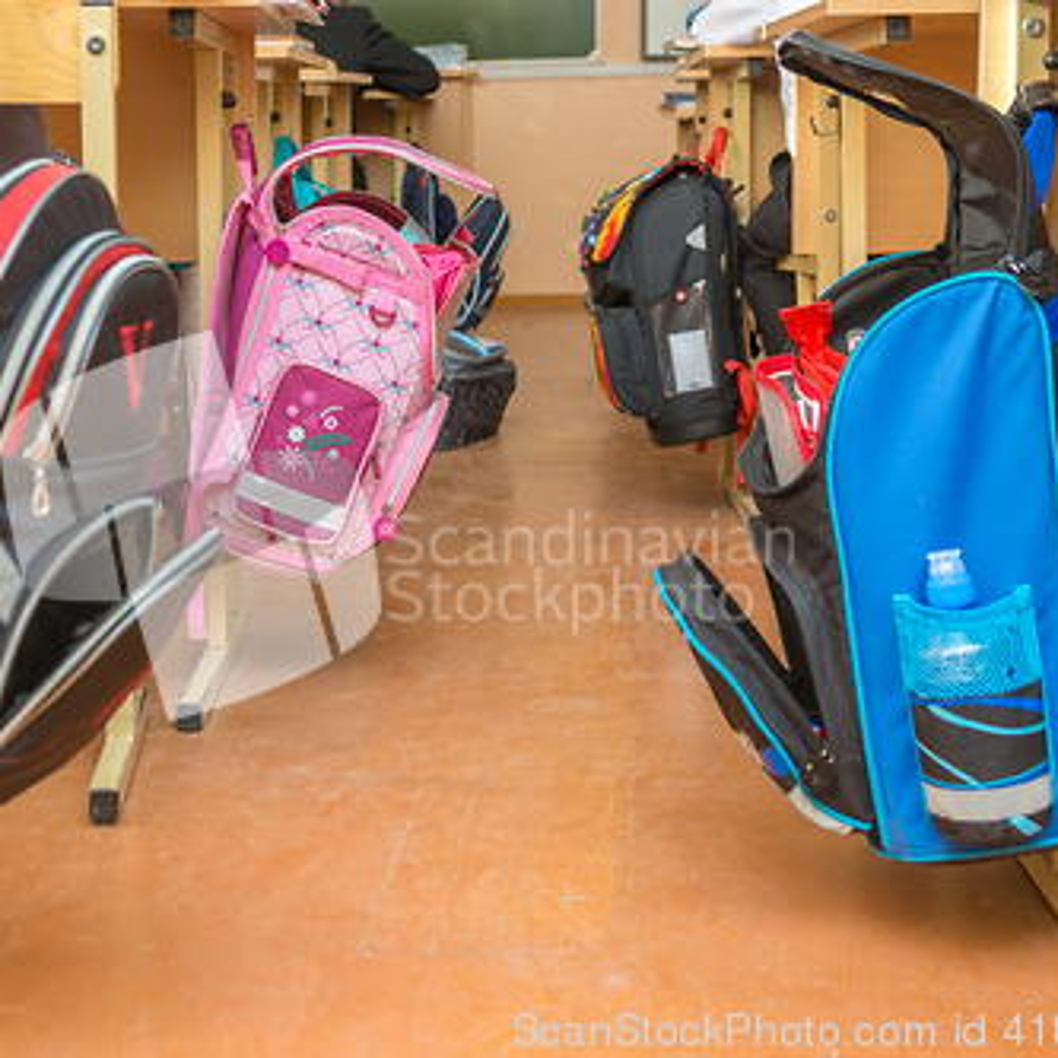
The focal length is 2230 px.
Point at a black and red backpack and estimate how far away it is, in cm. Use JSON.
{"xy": [668, 300], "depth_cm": 272.9}
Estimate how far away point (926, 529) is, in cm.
143.2
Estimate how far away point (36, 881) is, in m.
1.618
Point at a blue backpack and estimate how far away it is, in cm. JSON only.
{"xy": [919, 490], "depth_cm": 142.7}
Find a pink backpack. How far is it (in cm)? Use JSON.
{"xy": [322, 363], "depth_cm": 203.9}
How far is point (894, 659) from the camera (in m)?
1.449
